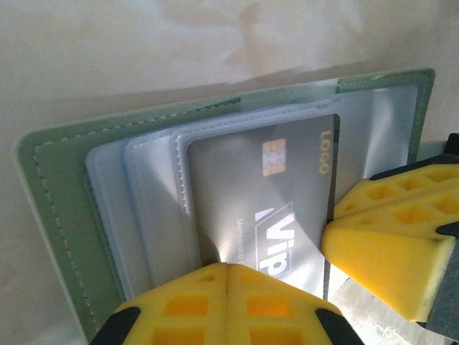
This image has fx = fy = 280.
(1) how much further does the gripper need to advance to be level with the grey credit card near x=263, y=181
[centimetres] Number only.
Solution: 1.1
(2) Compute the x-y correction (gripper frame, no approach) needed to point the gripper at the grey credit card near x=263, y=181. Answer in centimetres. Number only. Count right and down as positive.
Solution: [1.1, -3.1]
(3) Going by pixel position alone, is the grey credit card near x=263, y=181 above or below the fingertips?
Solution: above
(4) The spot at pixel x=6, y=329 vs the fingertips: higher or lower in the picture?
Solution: lower
